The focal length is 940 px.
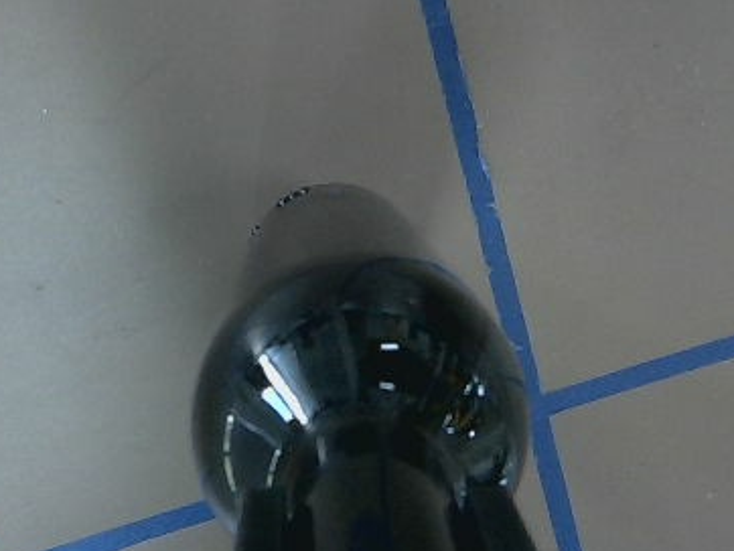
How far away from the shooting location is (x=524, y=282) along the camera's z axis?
0.382m

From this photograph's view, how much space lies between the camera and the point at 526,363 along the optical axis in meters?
0.393

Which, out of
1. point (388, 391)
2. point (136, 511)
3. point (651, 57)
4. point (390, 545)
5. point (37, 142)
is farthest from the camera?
point (136, 511)

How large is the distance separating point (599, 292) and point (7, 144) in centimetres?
23.8

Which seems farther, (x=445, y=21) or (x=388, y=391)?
(x=445, y=21)

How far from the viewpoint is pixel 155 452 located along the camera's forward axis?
15.06 inches

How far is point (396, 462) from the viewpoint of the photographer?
6.37 inches

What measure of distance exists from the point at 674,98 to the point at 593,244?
64 millimetres

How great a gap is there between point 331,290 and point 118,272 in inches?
7.09

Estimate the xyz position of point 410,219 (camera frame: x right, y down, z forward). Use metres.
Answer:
(0.017, -0.022, 0.366)

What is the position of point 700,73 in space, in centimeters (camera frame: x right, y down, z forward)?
(12.8, -7.8, 36.5)

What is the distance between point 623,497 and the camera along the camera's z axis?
419mm

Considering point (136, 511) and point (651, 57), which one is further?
point (136, 511)

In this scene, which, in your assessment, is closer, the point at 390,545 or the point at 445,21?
the point at 390,545

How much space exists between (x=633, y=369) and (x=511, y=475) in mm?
210

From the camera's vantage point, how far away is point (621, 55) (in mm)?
358

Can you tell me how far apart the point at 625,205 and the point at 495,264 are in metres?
0.056

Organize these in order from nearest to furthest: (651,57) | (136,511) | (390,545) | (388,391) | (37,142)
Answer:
(390,545)
(388,391)
(37,142)
(651,57)
(136,511)

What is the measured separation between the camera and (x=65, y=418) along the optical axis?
0.373m

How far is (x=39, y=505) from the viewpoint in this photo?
1.256 ft

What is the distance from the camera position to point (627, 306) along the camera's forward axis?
391 mm

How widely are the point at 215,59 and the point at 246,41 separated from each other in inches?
0.51

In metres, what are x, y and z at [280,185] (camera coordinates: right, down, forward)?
(-0.033, -0.034, 0.355)
